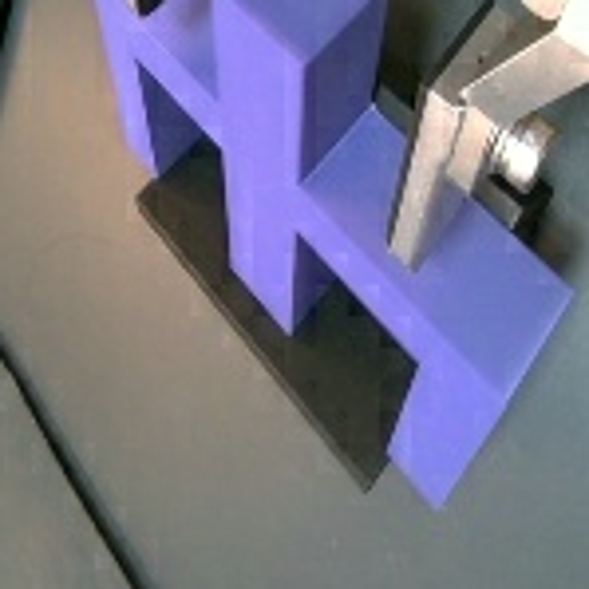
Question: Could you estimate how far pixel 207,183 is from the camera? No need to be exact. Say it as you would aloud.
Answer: twenty-four centimetres

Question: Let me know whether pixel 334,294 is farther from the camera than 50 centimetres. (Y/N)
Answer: N

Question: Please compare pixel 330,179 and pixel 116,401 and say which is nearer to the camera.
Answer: pixel 330,179

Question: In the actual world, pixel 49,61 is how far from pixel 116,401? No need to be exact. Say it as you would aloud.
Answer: fourteen centimetres

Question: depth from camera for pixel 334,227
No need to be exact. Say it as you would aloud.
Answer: sixteen centimetres

